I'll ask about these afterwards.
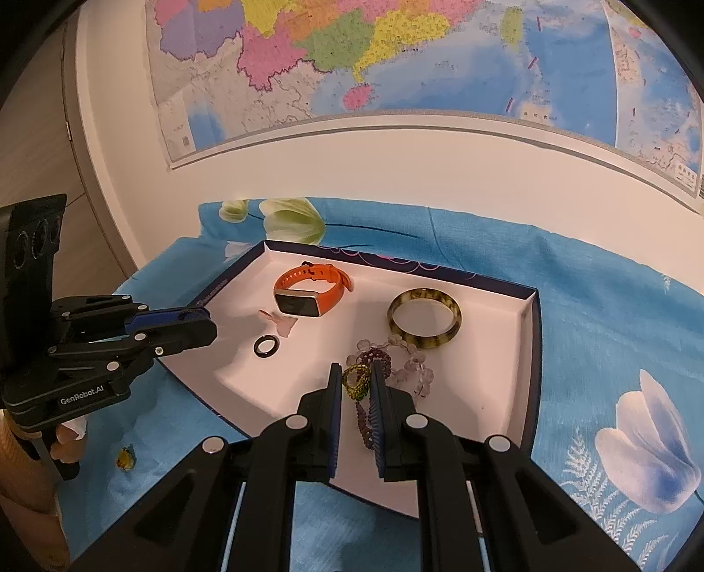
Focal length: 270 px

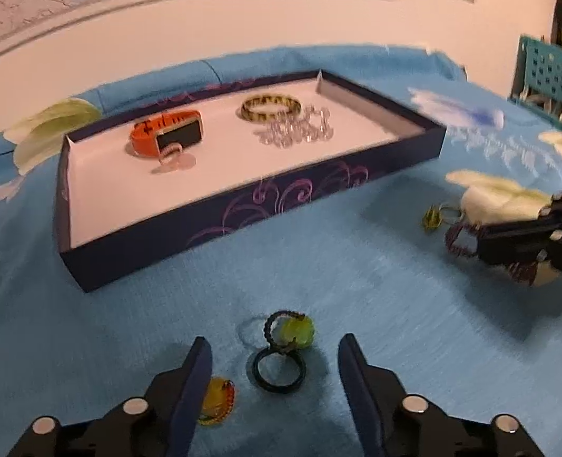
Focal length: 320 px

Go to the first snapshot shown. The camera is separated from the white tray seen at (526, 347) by 17.3 cm.
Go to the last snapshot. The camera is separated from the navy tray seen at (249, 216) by 19.0 cm.
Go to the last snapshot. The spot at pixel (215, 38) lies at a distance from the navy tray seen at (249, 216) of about 30.1 cm.
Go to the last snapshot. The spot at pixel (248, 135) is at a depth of 28.1 cm.
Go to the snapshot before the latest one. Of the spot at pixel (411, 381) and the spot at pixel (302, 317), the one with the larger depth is the spot at pixel (302, 317).
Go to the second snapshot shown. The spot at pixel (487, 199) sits 22.1 cm from the camera.
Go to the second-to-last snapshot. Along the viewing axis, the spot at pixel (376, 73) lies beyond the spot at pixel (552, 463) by 9.0 cm.
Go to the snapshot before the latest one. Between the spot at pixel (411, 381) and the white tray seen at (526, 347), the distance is 9.3 cm.
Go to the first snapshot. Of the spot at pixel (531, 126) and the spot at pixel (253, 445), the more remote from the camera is the spot at pixel (531, 126).
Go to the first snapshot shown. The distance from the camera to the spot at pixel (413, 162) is 26.0 cm.
